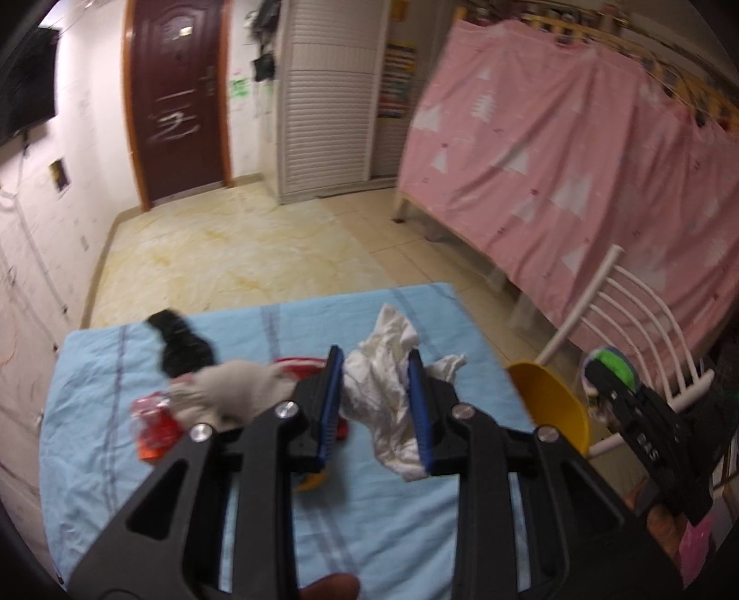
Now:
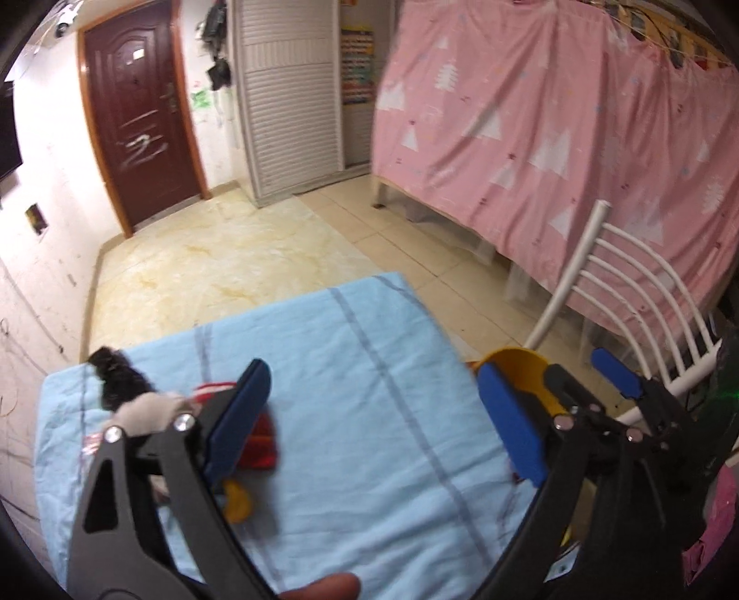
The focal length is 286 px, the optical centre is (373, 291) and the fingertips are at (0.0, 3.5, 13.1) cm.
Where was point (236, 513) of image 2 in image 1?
[308, 485]
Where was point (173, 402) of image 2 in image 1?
[268, 369]
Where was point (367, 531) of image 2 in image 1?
[428, 496]
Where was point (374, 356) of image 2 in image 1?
[433, 349]
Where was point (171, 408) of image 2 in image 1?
[267, 374]
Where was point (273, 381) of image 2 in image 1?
[344, 364]
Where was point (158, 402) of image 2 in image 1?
[250, 367]
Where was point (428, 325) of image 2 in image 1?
[475, 330]
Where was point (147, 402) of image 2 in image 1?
[237, 367]
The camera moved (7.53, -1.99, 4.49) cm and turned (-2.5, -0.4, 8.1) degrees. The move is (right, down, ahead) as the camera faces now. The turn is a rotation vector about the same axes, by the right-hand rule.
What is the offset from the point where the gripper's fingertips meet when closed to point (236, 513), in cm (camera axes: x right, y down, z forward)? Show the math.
Same point in image 1: (308, 485)
Lens distortion: too large to triangulate
Depth ≈ 14.1 cm
Right of the camera ≈ -9.9 cm
Down from the camera ≈ 16.1 cm
Offset = (right, down, depth) − fingertips = (-9.9, 16.1, 14.1) − (0.0, 3.5, 13.1) = (-9.9, 12.6, 1.0) cm
Is that point where the fingertips would close? no
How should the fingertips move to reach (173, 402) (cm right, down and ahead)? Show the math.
Same point in image 1: (268, 369)
Lens distortion: too large to triangulate
Depth ≈ 15.4 cm
Right of the camera ≈ -14.2 cm
Down from the camera ≈ 7.9 cm
Offset = (right, down, depth) − fingertips = (-14.2, 7.9, 15.4) − (0.0, 3.5, 13.1) = (-14.2, 4.4, 2.3) cm
Is that point where the fingertips would close? no
